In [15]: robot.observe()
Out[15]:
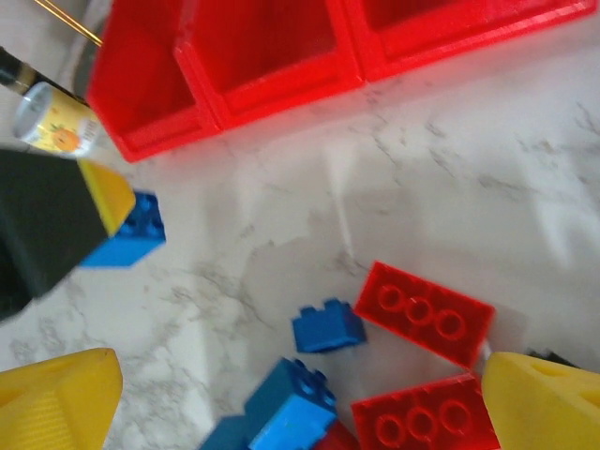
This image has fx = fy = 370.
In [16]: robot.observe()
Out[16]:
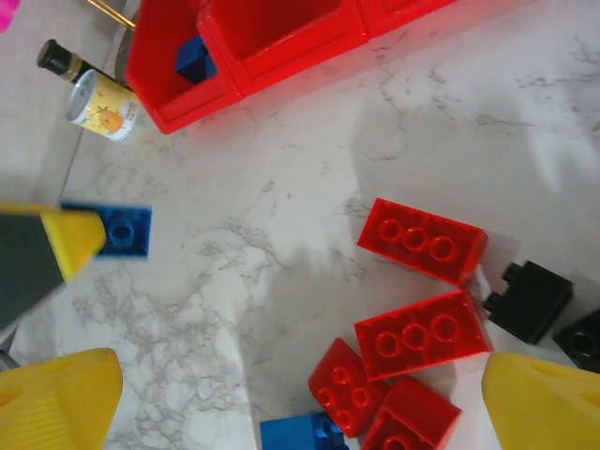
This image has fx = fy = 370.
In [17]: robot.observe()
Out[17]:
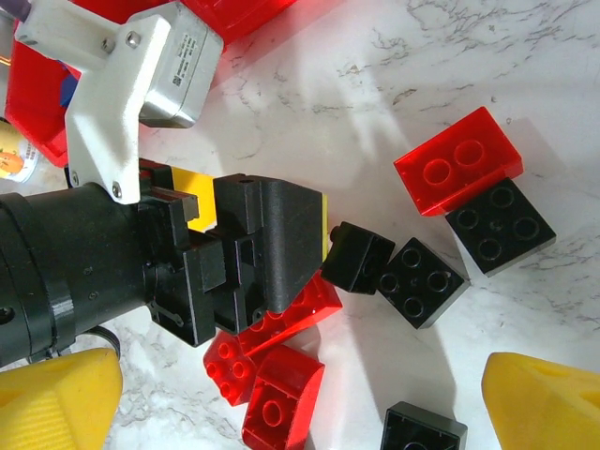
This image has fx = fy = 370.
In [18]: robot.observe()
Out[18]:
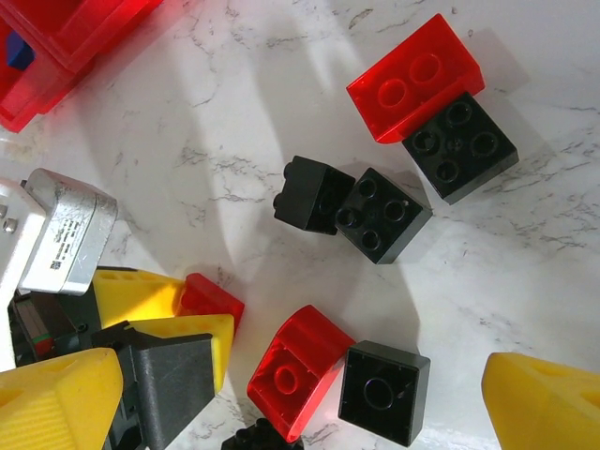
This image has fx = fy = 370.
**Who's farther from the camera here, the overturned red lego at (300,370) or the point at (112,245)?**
The point at (112,245).

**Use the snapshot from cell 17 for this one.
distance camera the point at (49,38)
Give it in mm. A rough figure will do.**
138 millimetres.

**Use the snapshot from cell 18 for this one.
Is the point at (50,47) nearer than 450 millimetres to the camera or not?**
Yes.

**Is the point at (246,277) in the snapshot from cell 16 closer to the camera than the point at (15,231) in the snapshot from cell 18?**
No.

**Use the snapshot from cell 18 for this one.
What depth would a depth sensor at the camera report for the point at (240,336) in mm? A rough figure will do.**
224 millimetres.

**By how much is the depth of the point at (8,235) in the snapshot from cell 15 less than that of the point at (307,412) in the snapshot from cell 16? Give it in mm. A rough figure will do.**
107 millimetres.

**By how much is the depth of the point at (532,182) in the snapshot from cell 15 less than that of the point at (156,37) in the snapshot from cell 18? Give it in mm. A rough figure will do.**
99 millimetres.

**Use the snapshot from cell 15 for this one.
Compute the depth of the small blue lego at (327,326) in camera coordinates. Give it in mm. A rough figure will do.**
198 millimetres.

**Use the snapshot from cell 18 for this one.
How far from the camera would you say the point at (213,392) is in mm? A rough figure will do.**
184 millimetres.

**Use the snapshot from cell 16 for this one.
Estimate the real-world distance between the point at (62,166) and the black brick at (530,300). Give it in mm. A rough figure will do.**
722 millimetres.

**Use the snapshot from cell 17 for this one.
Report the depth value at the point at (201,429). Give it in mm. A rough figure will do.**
255 millimetres.

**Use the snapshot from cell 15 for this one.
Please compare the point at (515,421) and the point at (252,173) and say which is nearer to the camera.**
The point at (515,421).

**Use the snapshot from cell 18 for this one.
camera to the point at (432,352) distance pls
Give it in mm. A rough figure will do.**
163 millimetres.

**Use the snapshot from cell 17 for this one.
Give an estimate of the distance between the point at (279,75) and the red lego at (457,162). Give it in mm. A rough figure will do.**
160 millimetres.

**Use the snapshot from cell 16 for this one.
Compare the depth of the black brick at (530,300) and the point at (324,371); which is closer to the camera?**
The black brick at (530,300).

